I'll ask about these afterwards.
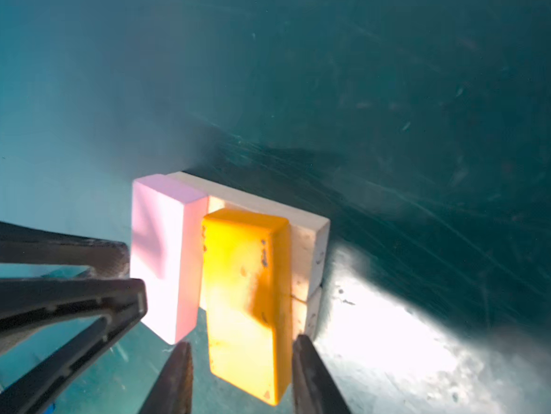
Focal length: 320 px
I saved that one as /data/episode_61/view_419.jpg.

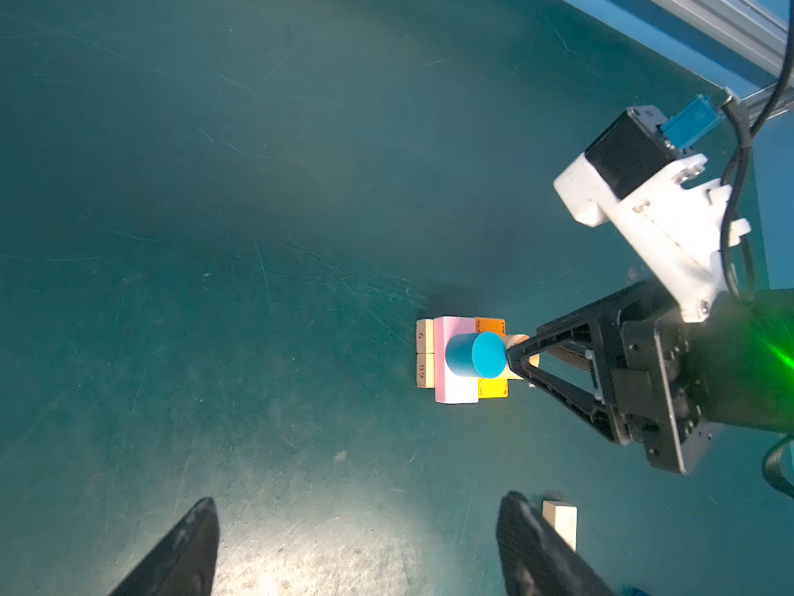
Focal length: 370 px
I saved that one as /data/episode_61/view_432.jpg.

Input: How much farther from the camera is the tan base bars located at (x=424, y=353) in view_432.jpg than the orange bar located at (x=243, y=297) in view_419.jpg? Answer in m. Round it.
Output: 0.19 m
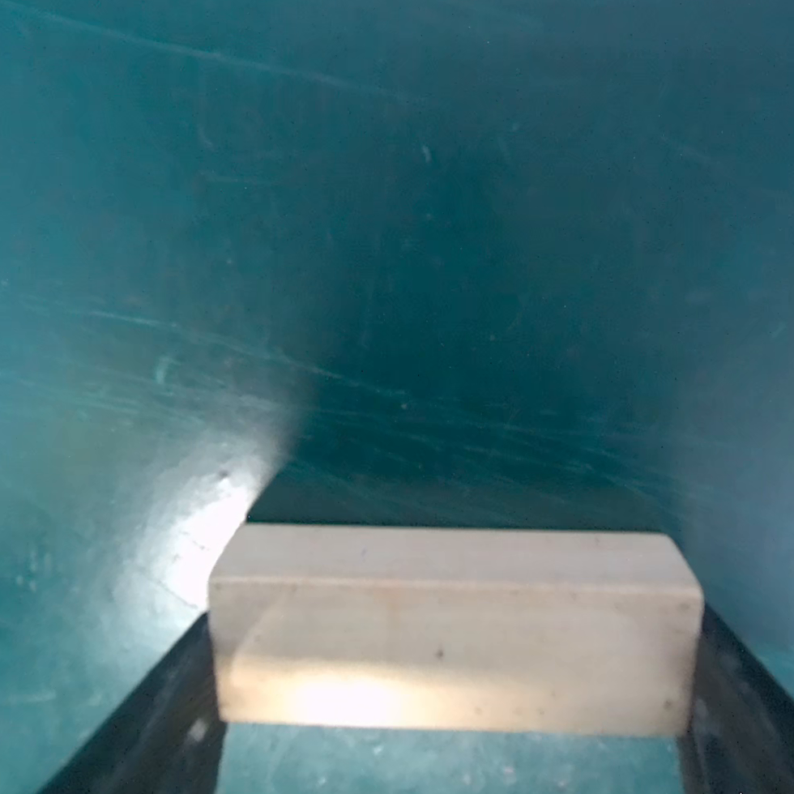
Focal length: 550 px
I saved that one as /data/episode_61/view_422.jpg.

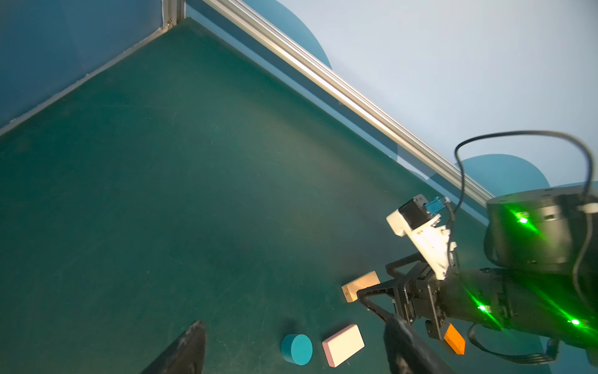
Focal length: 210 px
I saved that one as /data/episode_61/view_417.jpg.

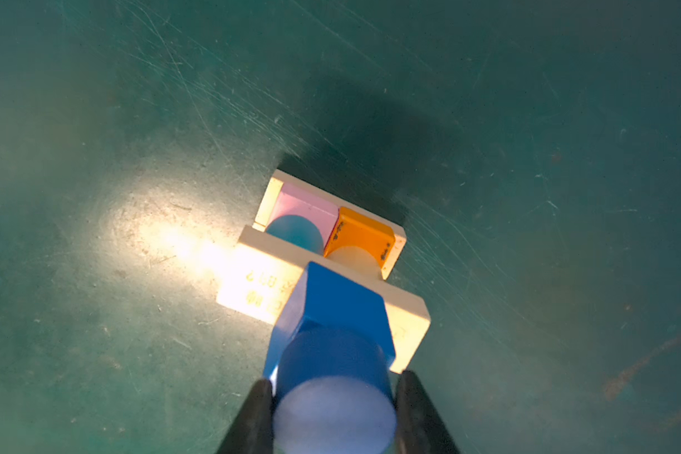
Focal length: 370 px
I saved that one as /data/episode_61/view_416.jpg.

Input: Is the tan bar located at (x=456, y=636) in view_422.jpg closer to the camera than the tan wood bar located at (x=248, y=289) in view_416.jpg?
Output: yes
